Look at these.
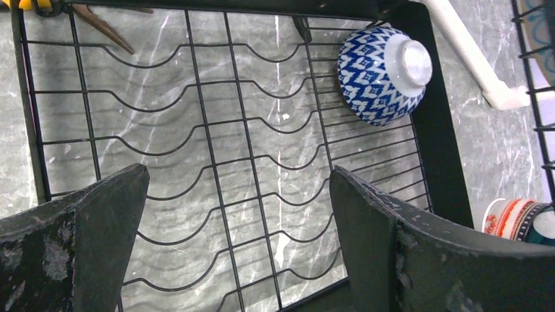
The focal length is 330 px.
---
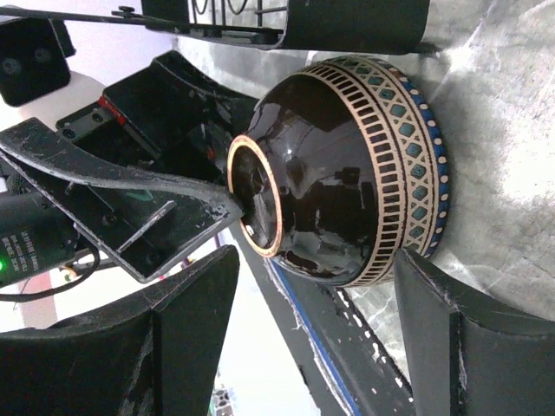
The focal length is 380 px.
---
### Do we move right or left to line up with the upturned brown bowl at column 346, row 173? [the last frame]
right

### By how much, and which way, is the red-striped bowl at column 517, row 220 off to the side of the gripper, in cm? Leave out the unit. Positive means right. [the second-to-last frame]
32.2

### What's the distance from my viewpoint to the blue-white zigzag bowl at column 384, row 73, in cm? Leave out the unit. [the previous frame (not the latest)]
33.0

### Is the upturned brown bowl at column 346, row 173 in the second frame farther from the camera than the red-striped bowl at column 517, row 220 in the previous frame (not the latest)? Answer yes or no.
no

